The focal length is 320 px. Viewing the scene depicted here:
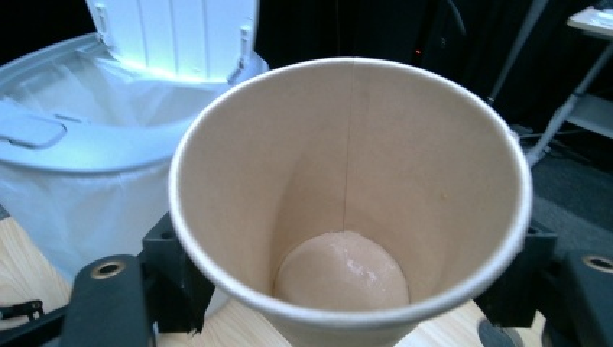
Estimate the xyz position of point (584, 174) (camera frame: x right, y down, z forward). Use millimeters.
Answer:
(1489, 6, 1666)

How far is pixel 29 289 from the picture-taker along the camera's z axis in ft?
1.21

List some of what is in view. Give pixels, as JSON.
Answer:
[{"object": "paper cup", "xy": [350, 195]}]

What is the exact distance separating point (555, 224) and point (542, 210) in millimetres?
84

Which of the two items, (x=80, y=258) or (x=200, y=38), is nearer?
(x=80, y=258)

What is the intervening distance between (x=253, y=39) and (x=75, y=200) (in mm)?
181

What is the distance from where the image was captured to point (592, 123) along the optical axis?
4.890 feet

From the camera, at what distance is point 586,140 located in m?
1.71

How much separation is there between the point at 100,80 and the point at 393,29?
145.1 centimetres

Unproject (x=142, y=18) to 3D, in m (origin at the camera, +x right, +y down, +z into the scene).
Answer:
(-0.150, -0.142, 0.286)

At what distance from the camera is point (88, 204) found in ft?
0.62

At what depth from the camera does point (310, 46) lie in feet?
5.02

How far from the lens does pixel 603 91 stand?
1.47 metres

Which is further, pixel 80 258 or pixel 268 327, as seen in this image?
pixel 268 327

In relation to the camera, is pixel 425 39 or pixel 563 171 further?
pixel 563 171

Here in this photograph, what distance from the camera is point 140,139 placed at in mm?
187

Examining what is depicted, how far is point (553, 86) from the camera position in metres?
1.74

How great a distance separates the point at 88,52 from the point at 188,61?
0.298 feet
